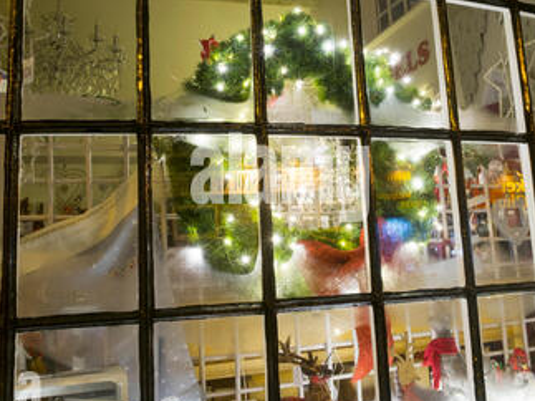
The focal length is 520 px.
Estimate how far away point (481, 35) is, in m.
1.426
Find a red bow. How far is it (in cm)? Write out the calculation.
Location: (436, 357)
Endpoints: (433, 386), (446, 337)
Size in pixels = √((446 − 433)² + (386 − 337)²) = 51 px
Real size ≈ 11.5 cm
Distance from the camera = focal length × real size / size in pixels = 520 × 11.5 / 51 = 117.3 cm
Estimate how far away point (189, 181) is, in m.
1.019
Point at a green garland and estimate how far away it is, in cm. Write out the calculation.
Location: (297, 63)
Endpoints: (204, 60), (429, 100)
Size in pixels = √((429 − 204)² + (100 − 60)²) = 229 px
Real size ≈ 49.3 cm
Distance from the camera = focal length × real size / size in pixels = 520 × 49.3 / 229 = 111.9 cm
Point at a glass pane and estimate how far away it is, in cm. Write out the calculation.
Location: (77, 226)
Endpoints: (75, 312), (80, 136)
Size in pixels = √((80 − 75)² + (312 − 136)²) = 176 px
Real size ≈ 33.0 cm
Distance from the camera = focal length × real size / size in pixels = 520 × 33.0 / 176 = 97.5 cm
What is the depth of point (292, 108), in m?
1.032
